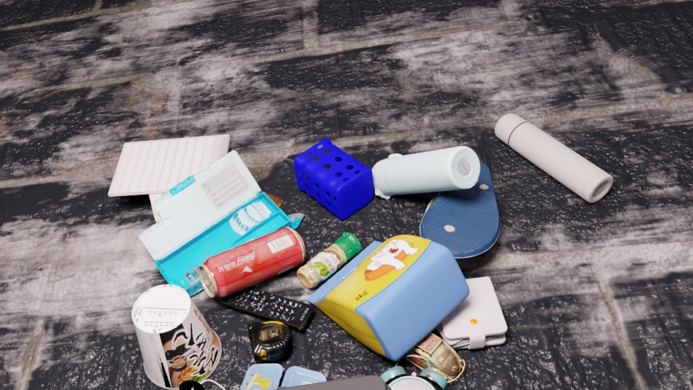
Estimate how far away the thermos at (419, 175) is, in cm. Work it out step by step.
Edge pixels: (372, 178), (480, 165)
Physical size across the line of sight ≈ 17.6 cm
Apparent size = √((480 - 372)² + (178 - 165)²) = 109 px
Focal length ≈ 680 px
Distance = focal length · physical size / apparent size = 680 · 17.6 / 109 = 109.8 cm
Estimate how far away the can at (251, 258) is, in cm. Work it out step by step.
Edge pixels: (201, 283), (303, 241)
Physical size across the line of sight ≈ 17.6 cm
Apparent size = √((303 - 201)² + (283 - 241)²) = 110 px
Distance = focal length · physical size / apparent size = 680 · 17.6 / 110 = 108.8 cm
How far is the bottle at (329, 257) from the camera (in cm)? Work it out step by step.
Edge pixels: (301, 283), (357, 238)
Physical size across the line of sight ≈ 11.5 cm
Apparent size = √((357 - 301)² + (283 - 238)²) = 72 px
Distance = focal length · physical size / apparent size = 680 · 11.5 / 72 = 108.6 cm
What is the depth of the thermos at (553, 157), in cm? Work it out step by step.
Edge pixels: (499, 119), (606, 193)
Physical size across the line of sight ≈ 22.2 cm
Apparent size = √((606 - 499)² + (193 - 119)²) = 130 px
Distance = focal length · physical size / apparent size = 680 · 22.2 / 130 = 116.1 cm
